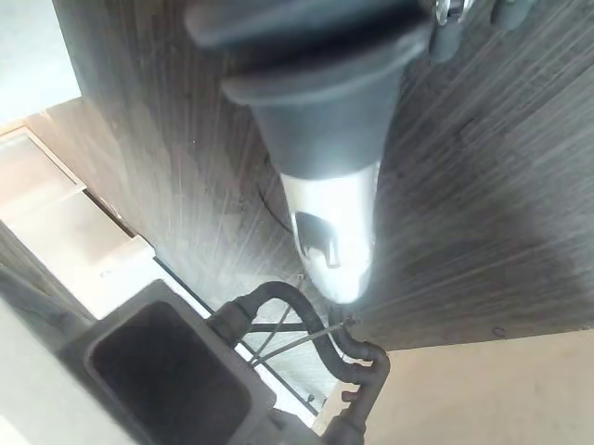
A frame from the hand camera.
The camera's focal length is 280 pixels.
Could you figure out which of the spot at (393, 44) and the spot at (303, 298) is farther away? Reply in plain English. Farther: the spot at (303, 298)
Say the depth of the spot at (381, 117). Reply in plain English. 8.0 centimetres or so.
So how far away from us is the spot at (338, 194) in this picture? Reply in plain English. I'd estimate 9.5 centimetres.
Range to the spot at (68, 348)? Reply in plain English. Depth: 7.7 centimetres.
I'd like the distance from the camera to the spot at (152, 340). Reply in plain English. Roughly 8.4 centimetres.
